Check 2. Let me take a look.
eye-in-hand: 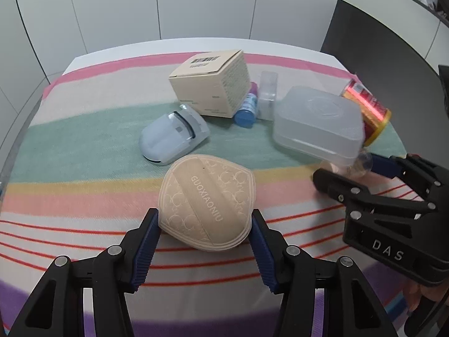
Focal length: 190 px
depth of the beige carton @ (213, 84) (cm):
13
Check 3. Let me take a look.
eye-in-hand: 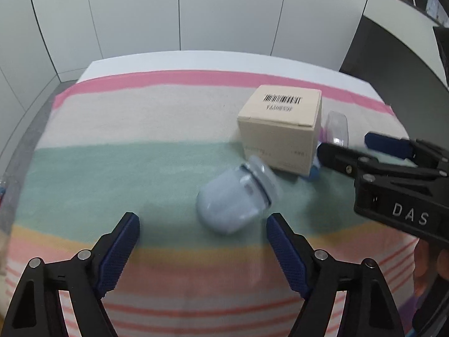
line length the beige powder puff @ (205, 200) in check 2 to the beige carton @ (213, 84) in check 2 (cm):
8
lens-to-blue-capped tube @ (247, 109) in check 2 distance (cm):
16
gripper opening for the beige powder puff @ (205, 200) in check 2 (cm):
6
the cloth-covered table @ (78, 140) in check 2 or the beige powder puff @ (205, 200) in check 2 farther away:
cloth-covered table
